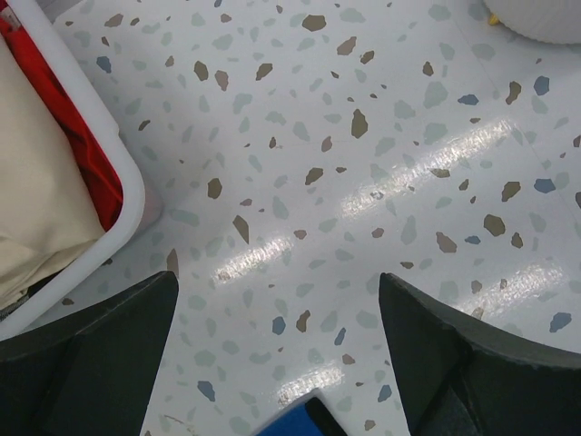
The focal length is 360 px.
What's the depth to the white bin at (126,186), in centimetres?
22.3 cm or so.
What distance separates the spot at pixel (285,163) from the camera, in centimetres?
Its depth is about 31.4 cm.
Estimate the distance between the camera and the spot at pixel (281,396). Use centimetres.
About 30.5 cm from the camera.
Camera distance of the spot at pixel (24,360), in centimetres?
6.3 cm from the camera.
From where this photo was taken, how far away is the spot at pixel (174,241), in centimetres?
I'd say 32.7 cm.
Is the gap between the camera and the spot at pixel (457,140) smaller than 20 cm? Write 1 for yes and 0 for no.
0
